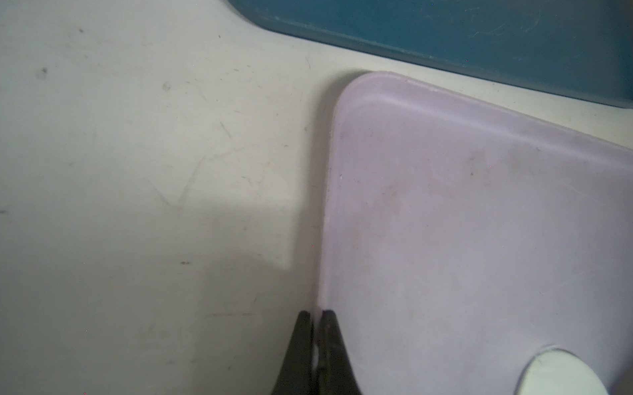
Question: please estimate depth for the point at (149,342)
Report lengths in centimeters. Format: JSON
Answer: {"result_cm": 8.4}

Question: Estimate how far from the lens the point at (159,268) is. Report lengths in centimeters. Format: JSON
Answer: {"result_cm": 8.7}

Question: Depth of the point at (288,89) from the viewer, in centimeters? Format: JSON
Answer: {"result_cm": 10.9}

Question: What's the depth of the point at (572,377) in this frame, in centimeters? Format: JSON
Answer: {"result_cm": 12.8}

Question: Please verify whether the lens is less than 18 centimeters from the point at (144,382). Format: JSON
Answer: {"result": true}

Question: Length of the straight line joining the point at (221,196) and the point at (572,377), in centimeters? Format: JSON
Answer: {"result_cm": 20.7}

